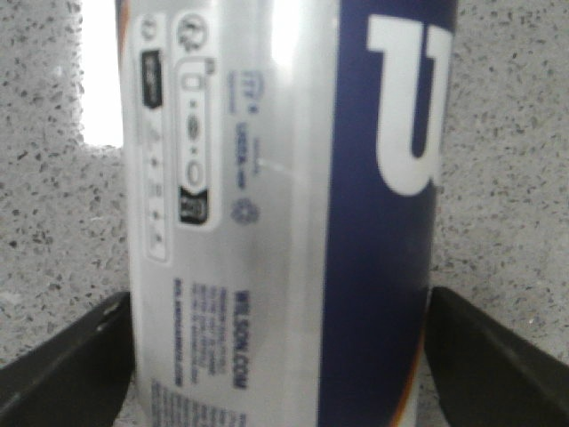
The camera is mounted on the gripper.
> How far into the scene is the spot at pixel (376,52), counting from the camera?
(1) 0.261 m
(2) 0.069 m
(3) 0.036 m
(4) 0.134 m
2
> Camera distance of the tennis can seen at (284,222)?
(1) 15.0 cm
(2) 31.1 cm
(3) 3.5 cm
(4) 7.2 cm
4
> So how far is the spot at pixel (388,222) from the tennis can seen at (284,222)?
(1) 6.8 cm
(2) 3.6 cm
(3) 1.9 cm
3
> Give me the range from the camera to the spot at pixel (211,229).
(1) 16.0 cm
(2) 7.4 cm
2
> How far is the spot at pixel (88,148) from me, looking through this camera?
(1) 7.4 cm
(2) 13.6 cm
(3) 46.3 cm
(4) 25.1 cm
2
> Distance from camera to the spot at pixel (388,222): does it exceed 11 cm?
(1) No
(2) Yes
1
